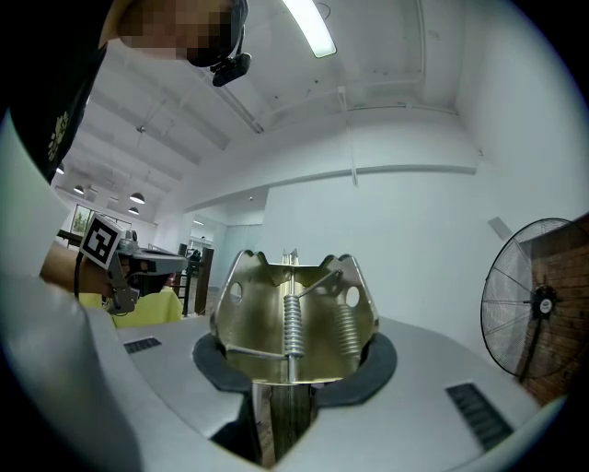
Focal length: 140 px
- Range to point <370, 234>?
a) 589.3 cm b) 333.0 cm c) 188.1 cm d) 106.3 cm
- d
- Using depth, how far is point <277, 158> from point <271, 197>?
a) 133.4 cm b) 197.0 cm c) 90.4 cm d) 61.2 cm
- d
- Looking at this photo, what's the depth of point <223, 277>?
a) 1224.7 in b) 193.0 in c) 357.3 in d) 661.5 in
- b
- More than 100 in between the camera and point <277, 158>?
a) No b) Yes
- a
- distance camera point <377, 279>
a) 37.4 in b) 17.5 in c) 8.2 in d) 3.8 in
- a
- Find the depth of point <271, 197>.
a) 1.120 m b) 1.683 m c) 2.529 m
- b
